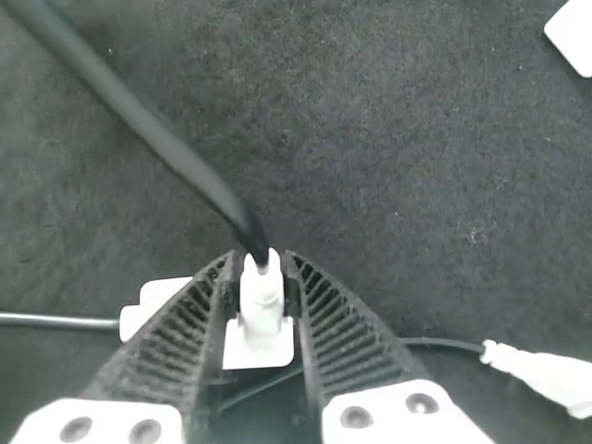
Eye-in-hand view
Input: What's the z-distance of the white plug at x=260, y=345 from the camera? I need it in meters. Just the number.
Output: 0.12
Input: How much distance separates the camera from the surface at x=16, y=301? I need it in meters. Just the number.
Output: 0.14
Input: In this picture, how far from the camera is the surface at x=375, y=236? I need it in meters. Just the number.
Output: 0.15
